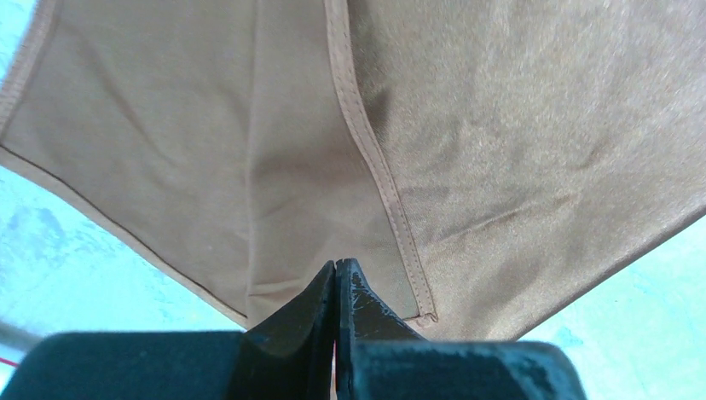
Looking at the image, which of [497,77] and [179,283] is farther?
[179,283]

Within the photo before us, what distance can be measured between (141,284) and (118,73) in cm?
11.7

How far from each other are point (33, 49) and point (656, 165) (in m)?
0.263

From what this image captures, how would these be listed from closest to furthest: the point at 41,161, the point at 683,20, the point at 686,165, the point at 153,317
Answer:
the point at 683,20 → the point at 686,165 → the point at 41,161 → the point at 153,317

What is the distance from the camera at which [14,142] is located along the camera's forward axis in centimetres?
17.8

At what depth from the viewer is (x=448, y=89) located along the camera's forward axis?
143mm

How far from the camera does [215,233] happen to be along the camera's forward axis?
0.187 metres

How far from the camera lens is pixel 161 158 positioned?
172mm

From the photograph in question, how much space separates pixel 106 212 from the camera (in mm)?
190

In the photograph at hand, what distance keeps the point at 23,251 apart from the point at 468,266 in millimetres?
245

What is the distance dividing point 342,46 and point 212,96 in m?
0.059

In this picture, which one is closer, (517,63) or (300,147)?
(517,63)

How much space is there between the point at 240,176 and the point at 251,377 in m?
0.139

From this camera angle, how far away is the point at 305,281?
194 mm

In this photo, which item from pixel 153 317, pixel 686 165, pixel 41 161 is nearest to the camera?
pixel 686 165

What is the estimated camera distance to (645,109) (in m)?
0.137

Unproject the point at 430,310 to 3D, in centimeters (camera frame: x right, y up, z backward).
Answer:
(4.1, -5.9, -19.2)

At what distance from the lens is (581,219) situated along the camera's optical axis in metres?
0.160

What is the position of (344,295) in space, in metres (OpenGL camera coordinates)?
(-0.002, -0.027, -0.104)

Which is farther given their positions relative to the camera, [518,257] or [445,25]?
[518,257]

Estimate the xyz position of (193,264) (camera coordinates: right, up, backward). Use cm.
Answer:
(-8.6, -3.5, -19.8)

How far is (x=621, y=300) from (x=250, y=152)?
0.193 metres

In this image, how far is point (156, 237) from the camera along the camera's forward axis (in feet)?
0.633
